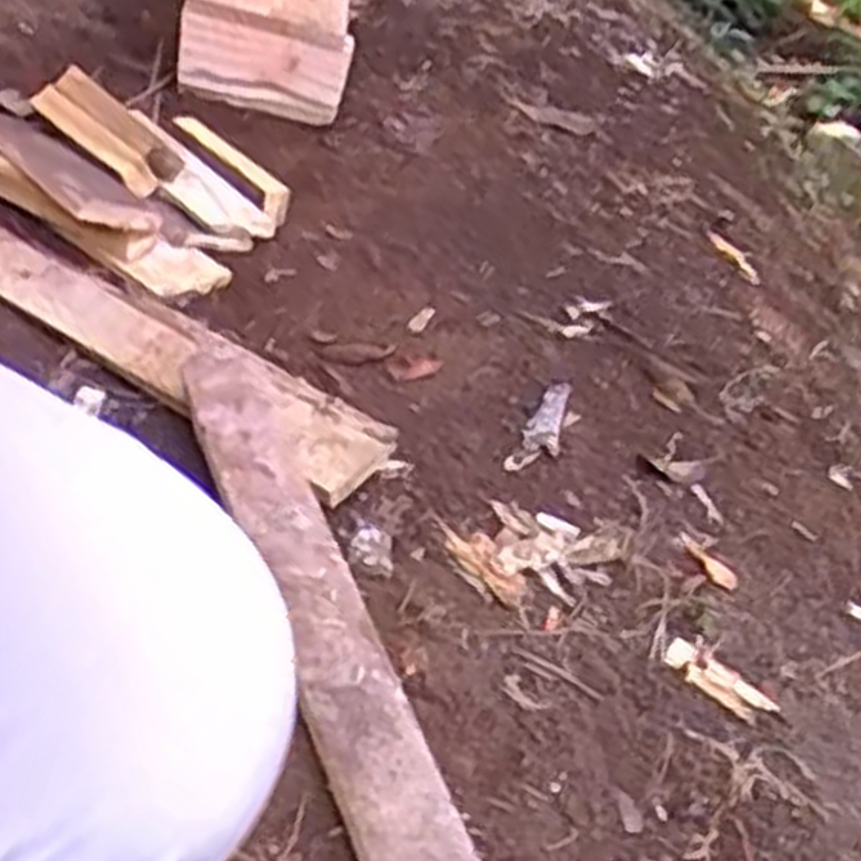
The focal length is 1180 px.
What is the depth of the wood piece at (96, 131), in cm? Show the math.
Edges: (50, 83), (170, 182)
Actual size: about 16.8 cm
Size in the image = sqrt((170 - 50)^2 + (182 - 83)^2) = 156 px
Distance from the camera = focal length * actual size / size in the image = 1180 * 16.8 / 156 = 127.1 cm
